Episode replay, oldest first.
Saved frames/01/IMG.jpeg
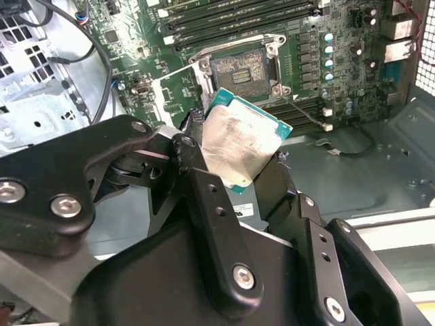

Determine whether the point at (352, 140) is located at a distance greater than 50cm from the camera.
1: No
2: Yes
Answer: 1: No
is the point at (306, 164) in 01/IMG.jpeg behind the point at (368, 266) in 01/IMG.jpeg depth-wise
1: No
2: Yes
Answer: 2: Yes
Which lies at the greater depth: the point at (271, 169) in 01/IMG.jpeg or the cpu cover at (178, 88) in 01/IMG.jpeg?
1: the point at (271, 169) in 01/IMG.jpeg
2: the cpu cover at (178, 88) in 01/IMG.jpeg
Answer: 2: the cpu cover at (178, 88) in 01/IMG.jpeg
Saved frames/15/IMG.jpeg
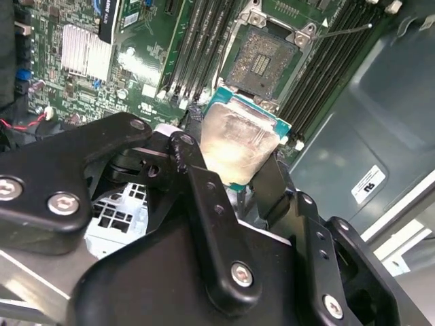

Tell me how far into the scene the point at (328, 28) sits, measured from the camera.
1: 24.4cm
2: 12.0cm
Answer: 1: 24.4cm
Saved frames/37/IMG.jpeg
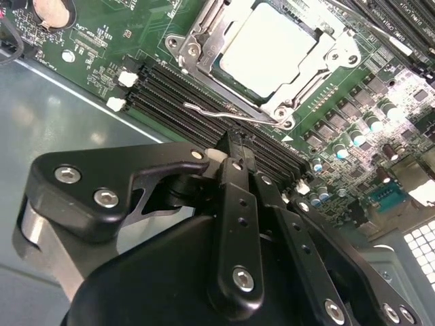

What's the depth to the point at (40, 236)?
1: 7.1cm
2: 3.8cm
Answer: 1: 7.1cm
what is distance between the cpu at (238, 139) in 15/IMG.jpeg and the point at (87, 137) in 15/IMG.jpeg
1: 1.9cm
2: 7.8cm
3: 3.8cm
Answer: 2: 7.8cm
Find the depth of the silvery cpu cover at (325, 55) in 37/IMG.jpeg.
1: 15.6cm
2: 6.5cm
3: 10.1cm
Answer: 1: 15.6cm
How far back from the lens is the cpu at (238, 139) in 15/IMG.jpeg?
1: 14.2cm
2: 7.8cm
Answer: 1: 14.2cm
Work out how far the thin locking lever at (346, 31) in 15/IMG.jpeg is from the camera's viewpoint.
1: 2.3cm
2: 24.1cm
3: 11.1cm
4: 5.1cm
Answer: 2: 24.1cm
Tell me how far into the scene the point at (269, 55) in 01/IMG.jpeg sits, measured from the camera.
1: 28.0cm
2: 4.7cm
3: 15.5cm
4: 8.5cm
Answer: 1: 28.0cm
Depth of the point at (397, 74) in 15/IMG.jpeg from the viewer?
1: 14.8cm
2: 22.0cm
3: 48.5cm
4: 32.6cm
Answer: 2: 22.0cm
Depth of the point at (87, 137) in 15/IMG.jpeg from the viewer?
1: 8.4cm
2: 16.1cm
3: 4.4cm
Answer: 1: 8.4cm
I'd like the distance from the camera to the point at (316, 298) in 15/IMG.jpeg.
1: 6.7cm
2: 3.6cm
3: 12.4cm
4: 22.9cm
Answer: 1: 6.7cm
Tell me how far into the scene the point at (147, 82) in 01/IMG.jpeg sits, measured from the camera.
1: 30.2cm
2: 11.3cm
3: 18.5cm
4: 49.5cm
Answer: 1: 30.2cm
